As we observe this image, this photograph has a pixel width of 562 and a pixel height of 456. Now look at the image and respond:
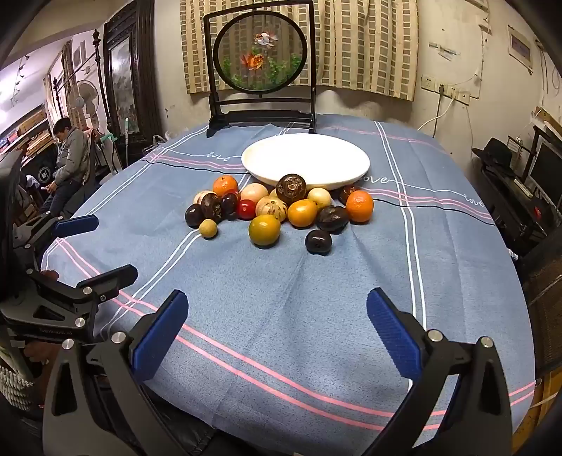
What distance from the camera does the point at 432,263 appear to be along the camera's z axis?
0.23 metres

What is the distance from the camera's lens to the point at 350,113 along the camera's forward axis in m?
1.10

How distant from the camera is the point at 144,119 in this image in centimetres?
128.5

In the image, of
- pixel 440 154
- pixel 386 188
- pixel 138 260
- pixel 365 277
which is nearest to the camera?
pixel 365 277

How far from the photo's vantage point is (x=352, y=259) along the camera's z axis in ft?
0.81

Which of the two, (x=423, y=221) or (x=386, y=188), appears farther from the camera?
(x=386, y=188)

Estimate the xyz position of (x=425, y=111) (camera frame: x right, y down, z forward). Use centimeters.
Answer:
(85.3, -68.6, 89.4)

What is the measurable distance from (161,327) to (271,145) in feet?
1.55

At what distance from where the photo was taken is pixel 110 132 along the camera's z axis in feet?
4.64

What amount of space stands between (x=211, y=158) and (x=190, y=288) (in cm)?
36.6

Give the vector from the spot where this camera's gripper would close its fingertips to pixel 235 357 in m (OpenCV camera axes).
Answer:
(-0.037, 0.073, 0.028)

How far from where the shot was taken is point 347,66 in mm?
848

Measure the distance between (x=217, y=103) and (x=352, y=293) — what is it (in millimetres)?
717

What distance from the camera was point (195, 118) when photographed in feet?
4.58

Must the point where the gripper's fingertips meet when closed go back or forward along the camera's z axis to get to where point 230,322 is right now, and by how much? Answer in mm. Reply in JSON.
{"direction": "forward", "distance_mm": 59}

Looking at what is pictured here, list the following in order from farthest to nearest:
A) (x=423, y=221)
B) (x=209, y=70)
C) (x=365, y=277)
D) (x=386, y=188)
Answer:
1. (x=209, y=70)
2. (x=386, y=188)
3. (x=423, y=221)
4. (x=365, y=277)

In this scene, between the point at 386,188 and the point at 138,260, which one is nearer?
the point at 138,260

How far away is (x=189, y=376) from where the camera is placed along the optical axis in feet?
0.47

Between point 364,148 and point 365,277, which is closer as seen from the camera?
point 365,277

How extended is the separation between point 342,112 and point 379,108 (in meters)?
0.22

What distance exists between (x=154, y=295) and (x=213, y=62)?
2.321ft

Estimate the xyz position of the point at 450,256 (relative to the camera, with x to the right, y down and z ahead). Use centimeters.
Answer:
(24.4, 3.9, 23.2)

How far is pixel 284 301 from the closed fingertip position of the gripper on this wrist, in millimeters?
85

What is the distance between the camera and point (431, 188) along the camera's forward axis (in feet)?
1.15

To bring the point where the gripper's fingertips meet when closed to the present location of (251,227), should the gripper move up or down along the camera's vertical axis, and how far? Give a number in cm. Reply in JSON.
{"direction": "up", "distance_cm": 3.9}

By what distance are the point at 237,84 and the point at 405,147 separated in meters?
0.55

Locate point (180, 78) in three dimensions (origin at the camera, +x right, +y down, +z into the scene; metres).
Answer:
(-0.736, -1.132, 1.206)
